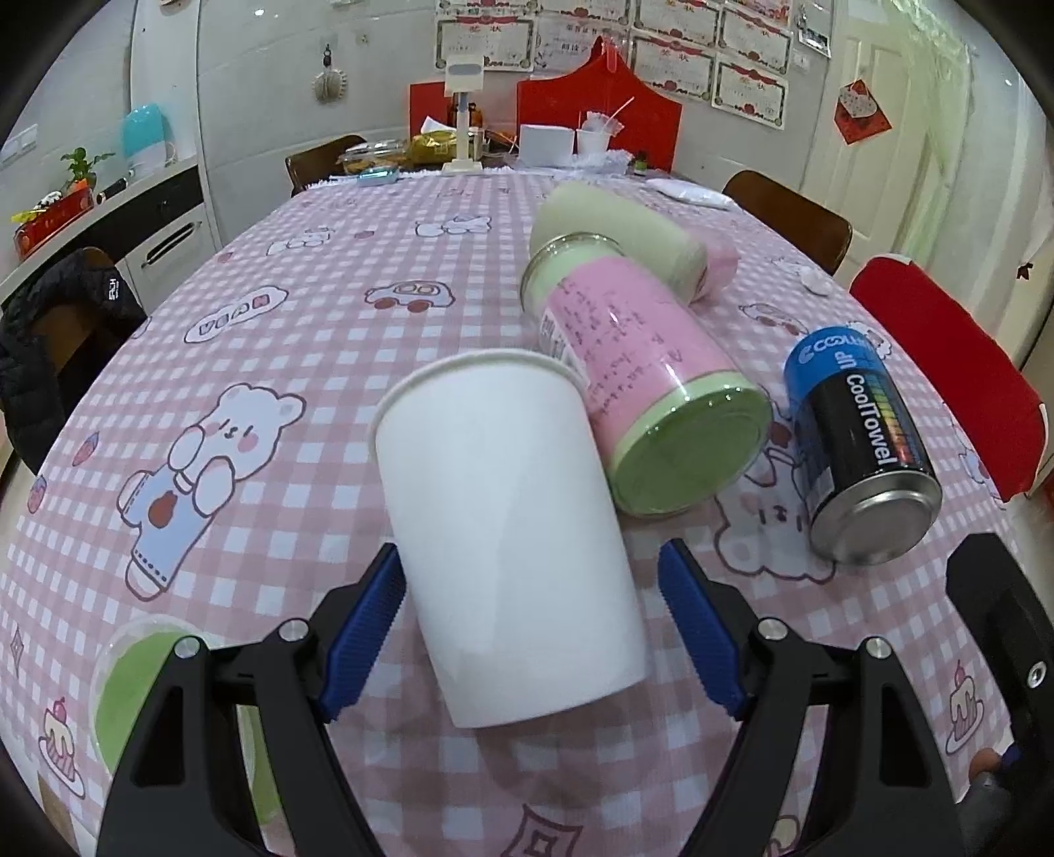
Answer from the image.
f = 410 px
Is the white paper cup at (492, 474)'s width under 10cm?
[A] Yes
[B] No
A
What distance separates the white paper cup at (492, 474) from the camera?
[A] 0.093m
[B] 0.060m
A
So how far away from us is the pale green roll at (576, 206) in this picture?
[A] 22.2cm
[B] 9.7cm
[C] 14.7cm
A
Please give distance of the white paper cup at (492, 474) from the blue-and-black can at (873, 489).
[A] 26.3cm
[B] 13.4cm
B
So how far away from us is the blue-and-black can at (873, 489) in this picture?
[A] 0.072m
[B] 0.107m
B
